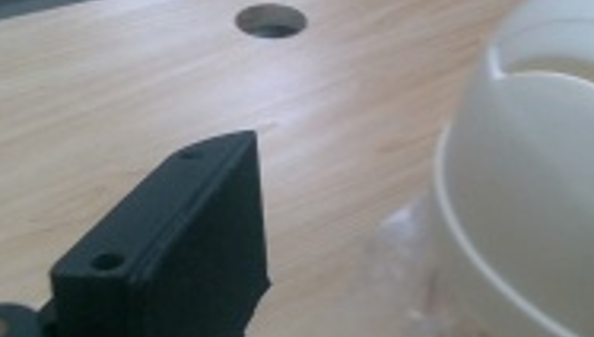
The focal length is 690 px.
spatial distance point (185, 275) to point (408, 214) (m) = 0.128
point (433, 109) observed depth (m) = 0.426
depth of point (293, 17) (m) = 0.509
depth reading for point (185, 275) (m) = 0.077
